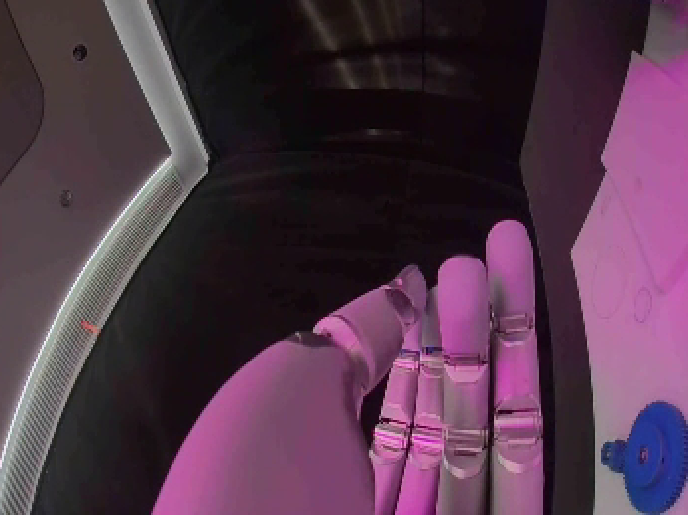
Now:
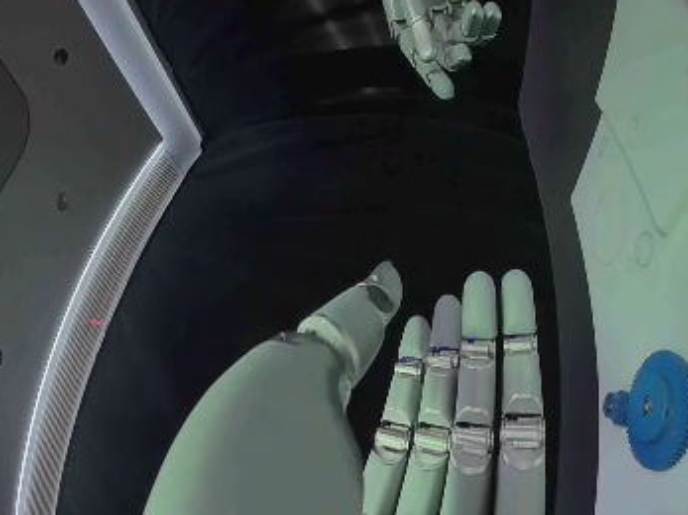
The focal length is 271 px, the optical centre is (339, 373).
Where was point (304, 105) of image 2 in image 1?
[312, 139]
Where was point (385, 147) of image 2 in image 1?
[388, 188]
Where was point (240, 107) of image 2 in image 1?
[250, 132]
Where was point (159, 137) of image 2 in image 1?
[168, 151]
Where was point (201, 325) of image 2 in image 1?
[194, 344]
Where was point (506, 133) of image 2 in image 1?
[506, 184]
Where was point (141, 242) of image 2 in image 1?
[141, 252]
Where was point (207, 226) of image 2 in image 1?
[207, 246]
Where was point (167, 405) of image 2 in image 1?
[154, 420]
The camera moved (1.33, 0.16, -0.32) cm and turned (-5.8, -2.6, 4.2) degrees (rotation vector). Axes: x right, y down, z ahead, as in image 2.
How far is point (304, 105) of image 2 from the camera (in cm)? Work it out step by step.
Same point in image 1: (312, 139)
Lens distortion: too large to triangulate
Depth ≈ 113.6 cm
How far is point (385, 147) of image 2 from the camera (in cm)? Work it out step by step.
Same point in image 1: (388, 188)
Lens distortion: too large to triangulate
Depth ≈ 89.3 cm
